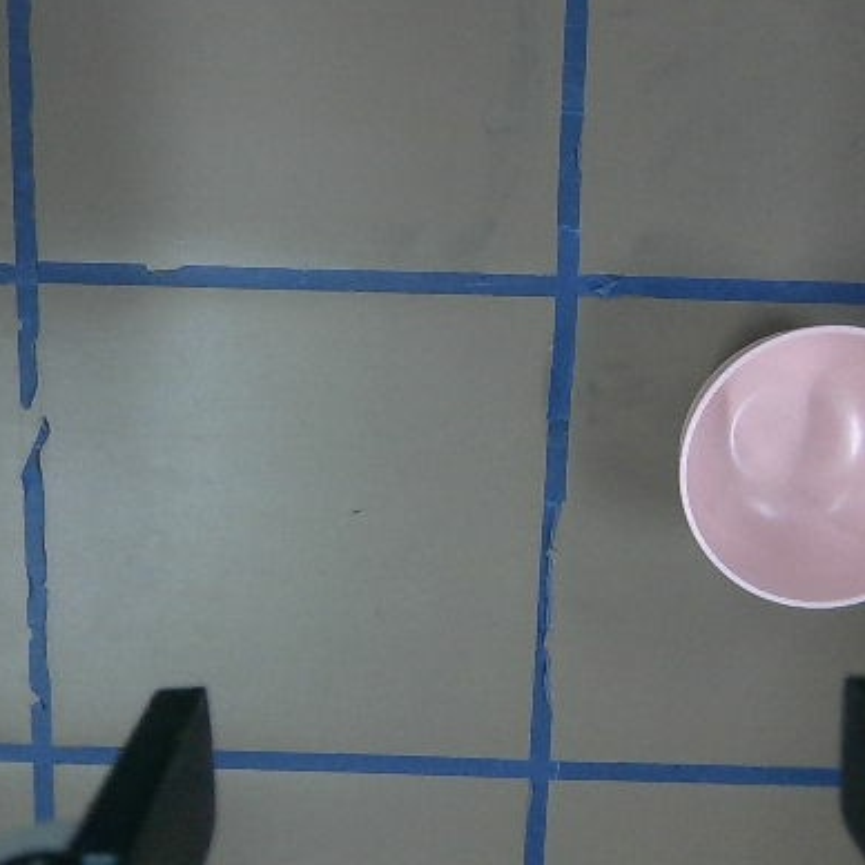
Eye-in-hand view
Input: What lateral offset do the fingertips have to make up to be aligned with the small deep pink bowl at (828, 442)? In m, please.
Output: 0.161 to the right
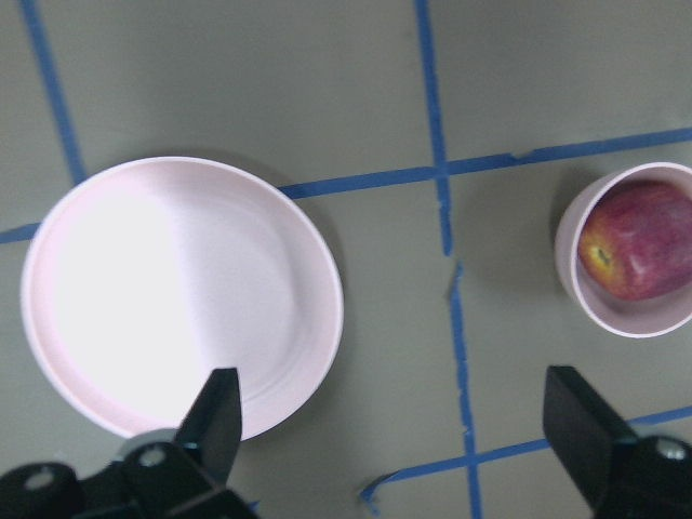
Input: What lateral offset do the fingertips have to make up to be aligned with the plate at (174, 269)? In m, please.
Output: 0.136 to the left
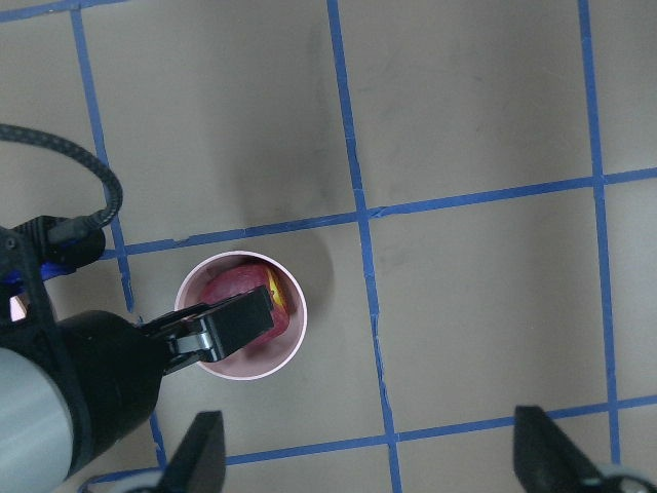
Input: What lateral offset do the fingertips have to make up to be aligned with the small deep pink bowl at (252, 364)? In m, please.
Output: 0.088 to the left
